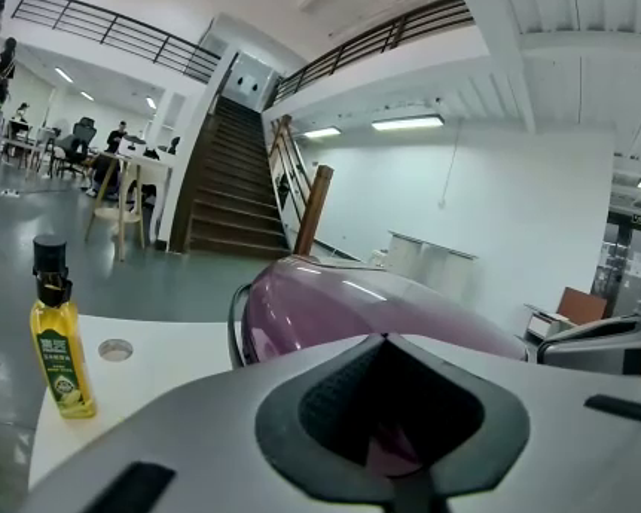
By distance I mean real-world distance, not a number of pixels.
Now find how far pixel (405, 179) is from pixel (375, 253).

1.28 m.

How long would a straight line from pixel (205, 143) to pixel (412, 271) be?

2.63 m.

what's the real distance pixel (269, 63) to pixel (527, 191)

8.17 m.

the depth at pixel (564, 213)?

1.42 m.

